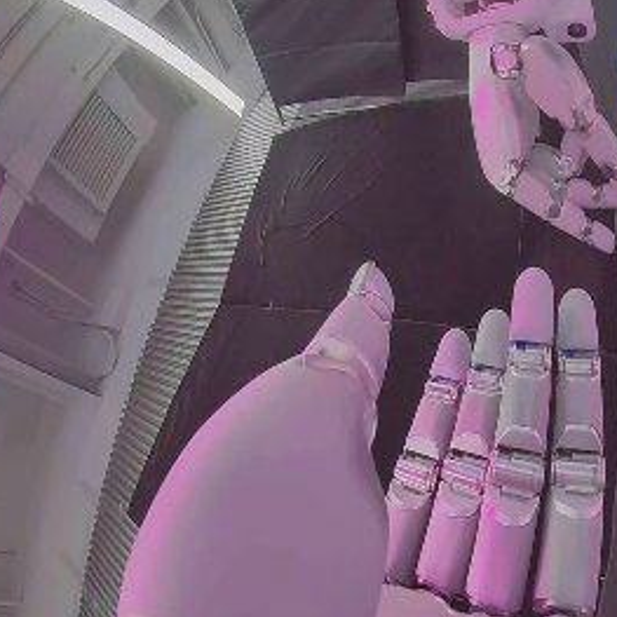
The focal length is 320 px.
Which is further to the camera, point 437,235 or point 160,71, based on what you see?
point 160,71

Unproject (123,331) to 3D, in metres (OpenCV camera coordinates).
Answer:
(-1.128, 0.067, 1.797)

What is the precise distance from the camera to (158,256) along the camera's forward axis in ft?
6.134

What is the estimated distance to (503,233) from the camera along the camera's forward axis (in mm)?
767

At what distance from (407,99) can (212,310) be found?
3.450ft

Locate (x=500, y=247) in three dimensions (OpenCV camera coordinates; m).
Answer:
(0.500, -0.151, 0.755)

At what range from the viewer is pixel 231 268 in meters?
1.267

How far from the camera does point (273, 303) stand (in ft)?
3.502

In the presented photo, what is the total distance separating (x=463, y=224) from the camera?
83.7cm

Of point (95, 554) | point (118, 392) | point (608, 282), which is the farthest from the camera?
point (118, 392)

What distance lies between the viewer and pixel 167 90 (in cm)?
227.7

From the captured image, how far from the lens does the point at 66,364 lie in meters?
1.842

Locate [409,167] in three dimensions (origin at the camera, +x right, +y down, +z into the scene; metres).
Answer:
(0.322, -0.387, 1.017)

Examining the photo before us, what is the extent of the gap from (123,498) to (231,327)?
857mm

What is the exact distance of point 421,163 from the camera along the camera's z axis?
39.51 inches

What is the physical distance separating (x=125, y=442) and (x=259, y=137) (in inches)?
56.20

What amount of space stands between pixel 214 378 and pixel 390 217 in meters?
0.721

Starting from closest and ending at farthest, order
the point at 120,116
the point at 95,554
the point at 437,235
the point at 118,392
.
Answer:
the point at 437,235, the point at 95,554, the point at 118,392, the point at 120,116

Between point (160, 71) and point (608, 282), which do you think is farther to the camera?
point (160, 71)

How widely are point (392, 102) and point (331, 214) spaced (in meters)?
0.508

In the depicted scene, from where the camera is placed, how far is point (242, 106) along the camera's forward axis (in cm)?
209.6

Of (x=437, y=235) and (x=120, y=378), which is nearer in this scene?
(x=437, y=235)

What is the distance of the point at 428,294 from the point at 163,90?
2.454 meters
